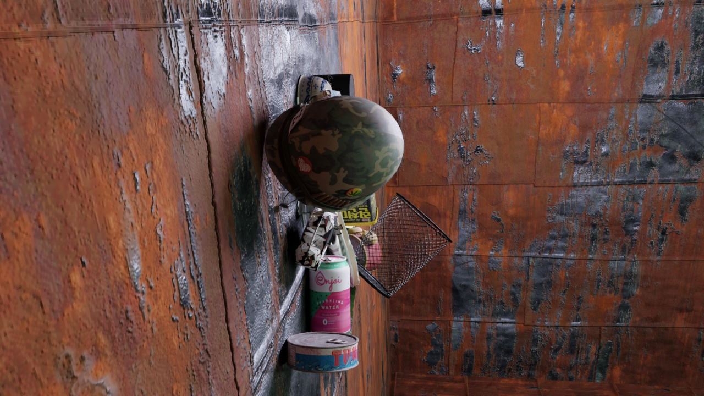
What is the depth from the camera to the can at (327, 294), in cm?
109.1
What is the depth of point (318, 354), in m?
0.890
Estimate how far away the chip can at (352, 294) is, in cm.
129.8
